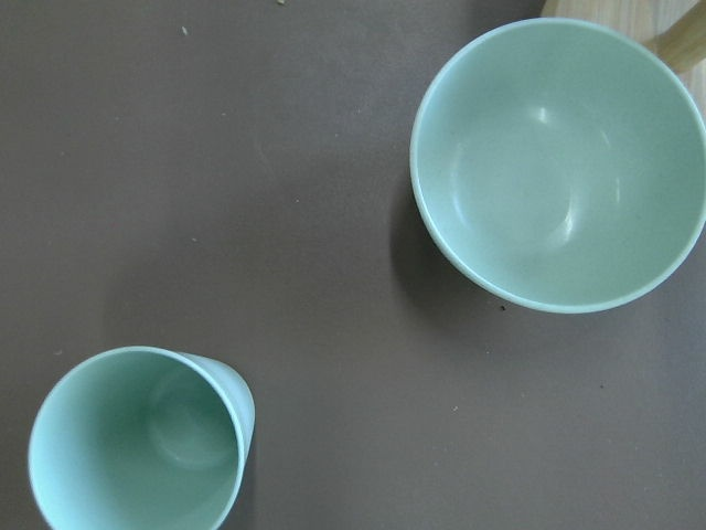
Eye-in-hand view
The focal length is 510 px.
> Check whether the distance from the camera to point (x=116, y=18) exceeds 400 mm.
Nope.
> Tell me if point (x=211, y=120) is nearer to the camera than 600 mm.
Yep.
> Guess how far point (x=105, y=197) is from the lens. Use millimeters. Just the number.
277
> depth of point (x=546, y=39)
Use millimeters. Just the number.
237
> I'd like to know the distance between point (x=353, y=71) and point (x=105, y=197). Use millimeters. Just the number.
153
